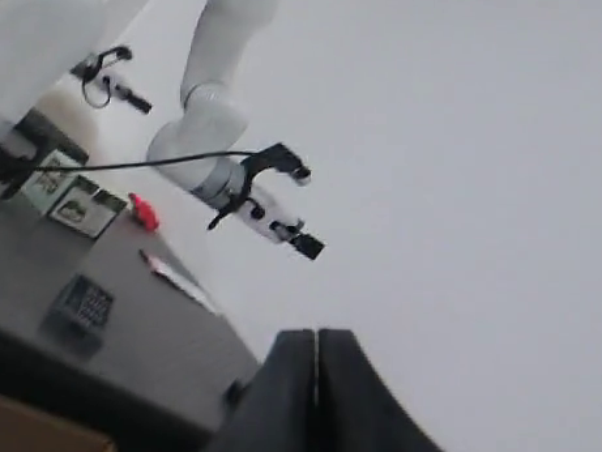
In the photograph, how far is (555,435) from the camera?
0.919 m

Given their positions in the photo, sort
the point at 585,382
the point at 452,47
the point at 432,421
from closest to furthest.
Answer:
the point at 585,382, the point at 432,421, the point at 452,47

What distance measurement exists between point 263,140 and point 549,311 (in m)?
0.929

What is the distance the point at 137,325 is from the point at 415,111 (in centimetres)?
72.3

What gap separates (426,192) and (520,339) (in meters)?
0.356

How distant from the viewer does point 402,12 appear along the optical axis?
1534 mm

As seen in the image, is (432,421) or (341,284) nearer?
(432,421)

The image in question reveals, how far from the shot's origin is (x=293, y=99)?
5.531 feet

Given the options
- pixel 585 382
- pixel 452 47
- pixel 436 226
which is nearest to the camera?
pixel 585 382

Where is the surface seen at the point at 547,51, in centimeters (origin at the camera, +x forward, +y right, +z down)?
(119.2, 46.0, -32.5)

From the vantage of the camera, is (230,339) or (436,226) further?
(230,339)

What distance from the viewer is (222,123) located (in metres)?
0.849

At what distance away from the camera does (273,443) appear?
0.080 meters

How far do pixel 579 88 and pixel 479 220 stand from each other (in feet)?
0.937

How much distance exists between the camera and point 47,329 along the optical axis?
0.755 meters

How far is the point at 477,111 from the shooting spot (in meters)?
1.251

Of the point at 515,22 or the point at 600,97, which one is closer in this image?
the point at 600,97

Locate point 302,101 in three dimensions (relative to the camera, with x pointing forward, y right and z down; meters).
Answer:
(1.656, 0.003, -0.323)

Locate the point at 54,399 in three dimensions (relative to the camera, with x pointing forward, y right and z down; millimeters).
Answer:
(688, -257, 180)

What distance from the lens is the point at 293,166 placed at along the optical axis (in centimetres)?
93.0

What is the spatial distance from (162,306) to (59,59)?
2.308 feet

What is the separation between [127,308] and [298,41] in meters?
1.008

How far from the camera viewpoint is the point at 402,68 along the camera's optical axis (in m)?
1.450
